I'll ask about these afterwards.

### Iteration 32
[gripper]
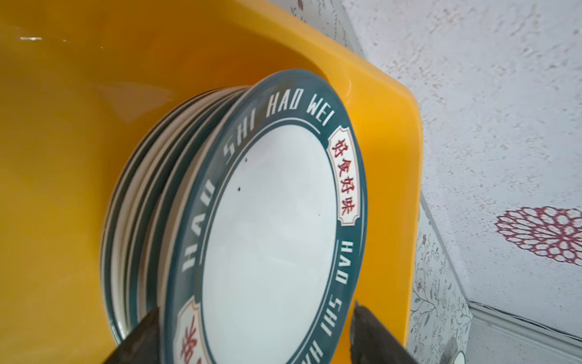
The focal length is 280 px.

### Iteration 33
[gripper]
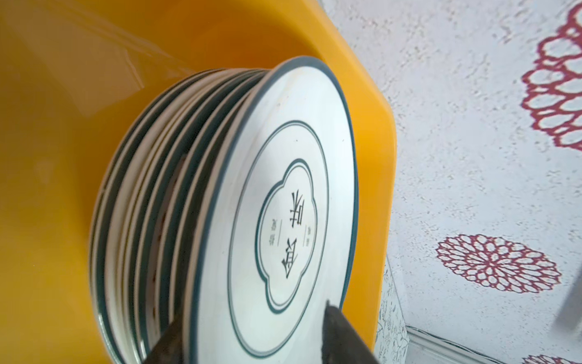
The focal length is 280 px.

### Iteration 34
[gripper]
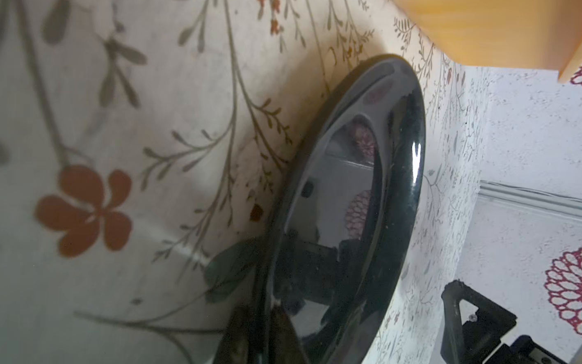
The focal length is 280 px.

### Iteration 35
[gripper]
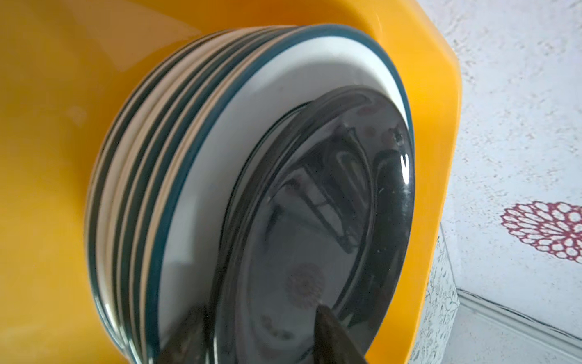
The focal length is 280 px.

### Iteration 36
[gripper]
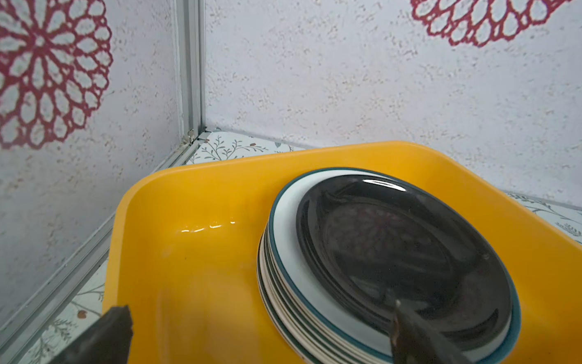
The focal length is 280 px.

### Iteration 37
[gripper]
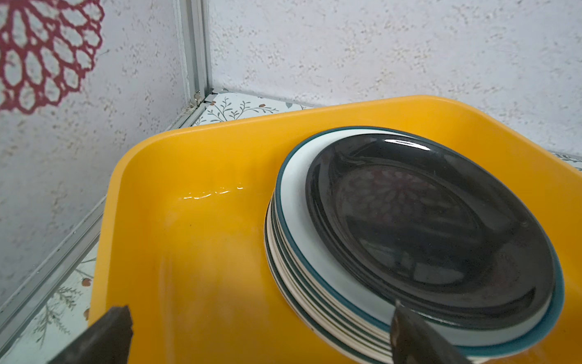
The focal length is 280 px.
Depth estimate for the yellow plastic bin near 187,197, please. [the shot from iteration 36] 10.2 inches.
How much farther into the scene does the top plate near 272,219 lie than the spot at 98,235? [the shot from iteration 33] 1.4 inches.
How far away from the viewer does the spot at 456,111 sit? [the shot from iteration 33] 14.1 inches.
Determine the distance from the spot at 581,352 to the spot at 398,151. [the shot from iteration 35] 37.3 inches.
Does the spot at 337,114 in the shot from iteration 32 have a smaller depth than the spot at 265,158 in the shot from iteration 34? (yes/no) No.
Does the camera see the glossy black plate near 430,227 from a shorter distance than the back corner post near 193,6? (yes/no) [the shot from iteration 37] Yes.
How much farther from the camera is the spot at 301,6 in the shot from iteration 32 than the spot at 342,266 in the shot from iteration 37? 2.6 inches.
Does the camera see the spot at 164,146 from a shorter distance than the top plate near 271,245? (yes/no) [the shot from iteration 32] Yes.
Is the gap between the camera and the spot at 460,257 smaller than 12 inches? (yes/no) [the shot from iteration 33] No.
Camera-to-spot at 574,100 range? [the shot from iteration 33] 12.0 inches.
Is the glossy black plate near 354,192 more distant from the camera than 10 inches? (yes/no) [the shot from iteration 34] No.
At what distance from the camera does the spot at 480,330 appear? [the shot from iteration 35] 34.1 inches.
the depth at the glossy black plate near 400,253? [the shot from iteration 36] 9.3 inches.
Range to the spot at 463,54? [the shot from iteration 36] 15.6 inches.
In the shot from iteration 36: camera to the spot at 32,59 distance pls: 7.9 inches.
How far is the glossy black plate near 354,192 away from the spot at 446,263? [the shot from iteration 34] 21.3 inches.
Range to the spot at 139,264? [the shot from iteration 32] 3.9 inches.
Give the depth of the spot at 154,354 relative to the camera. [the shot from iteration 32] 3.1 inches.
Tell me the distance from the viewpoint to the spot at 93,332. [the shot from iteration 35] 4.8 inches.
